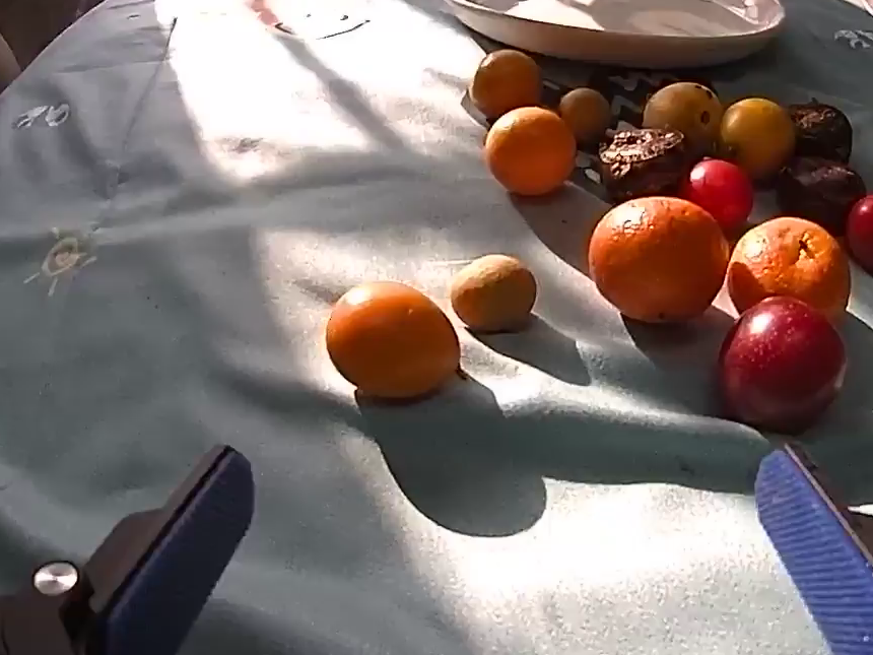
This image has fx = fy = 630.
### In the camera's view, which way would the apple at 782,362 need to slide to line up with the pale oval fruit at 493,292: left or right?
(A) right
(B) left
B

### On a mirror-reversed display of this view, which side of the pale oval fruit at 493,292 would the apple show up on, left or right?
(A) left
(B) right
A

